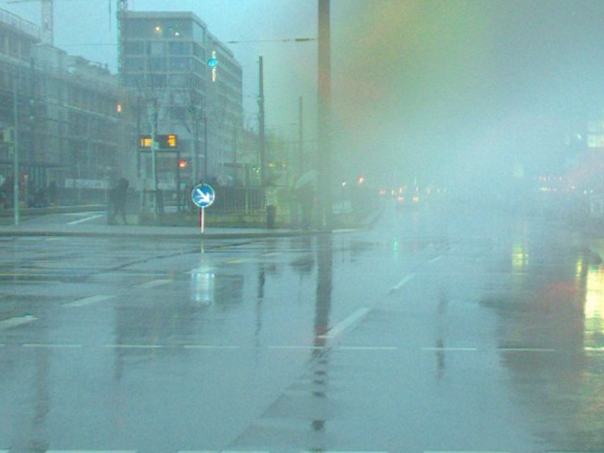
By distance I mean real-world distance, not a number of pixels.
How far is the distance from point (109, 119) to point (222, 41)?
3.65 metres

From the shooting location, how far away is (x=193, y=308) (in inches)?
1572

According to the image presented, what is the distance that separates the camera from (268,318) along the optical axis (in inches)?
1571

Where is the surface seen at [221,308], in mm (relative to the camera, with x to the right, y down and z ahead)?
(-2168, 2136, 39916)

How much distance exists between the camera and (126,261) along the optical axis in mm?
39784

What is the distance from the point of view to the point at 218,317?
3983 centimetres

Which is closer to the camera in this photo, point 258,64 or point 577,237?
point 258,64

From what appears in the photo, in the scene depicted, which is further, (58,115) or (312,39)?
(312,39)

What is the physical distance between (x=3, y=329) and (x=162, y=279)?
25307mm

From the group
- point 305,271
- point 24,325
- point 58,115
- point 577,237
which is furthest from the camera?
point 577,237

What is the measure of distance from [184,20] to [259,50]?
2.13 meters

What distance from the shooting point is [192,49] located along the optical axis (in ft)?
130

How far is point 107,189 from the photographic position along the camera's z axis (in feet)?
130

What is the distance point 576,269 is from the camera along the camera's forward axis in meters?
60.7

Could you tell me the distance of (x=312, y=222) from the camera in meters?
45.3

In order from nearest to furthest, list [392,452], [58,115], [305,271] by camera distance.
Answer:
[392,452] → [58,115] → [305,271]

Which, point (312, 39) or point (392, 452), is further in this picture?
point (312, 39)

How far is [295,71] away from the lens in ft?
130

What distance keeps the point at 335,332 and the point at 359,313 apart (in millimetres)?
1507

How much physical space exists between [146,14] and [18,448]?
31956mm

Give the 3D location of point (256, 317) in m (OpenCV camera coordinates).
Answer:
(-1.23, 2.38, 39.96)

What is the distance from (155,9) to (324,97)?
8.02 m

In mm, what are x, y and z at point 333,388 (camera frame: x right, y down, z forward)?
(231, 1111, 10326)
